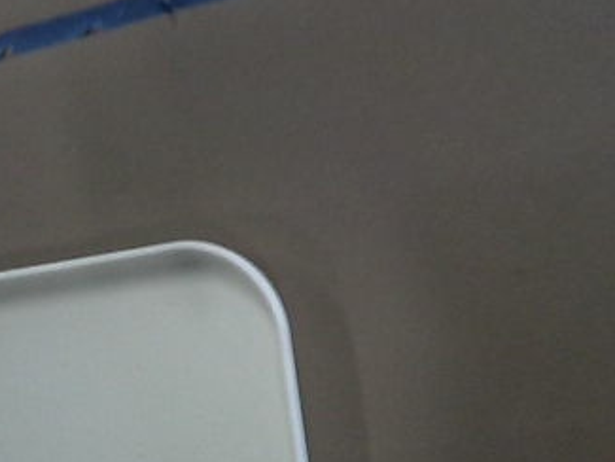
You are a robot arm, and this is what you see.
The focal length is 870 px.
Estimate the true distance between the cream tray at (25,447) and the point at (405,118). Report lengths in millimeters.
183
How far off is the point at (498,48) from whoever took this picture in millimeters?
272
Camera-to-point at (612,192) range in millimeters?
263
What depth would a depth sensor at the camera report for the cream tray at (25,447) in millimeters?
329
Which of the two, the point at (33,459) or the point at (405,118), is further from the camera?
point at (33,459)
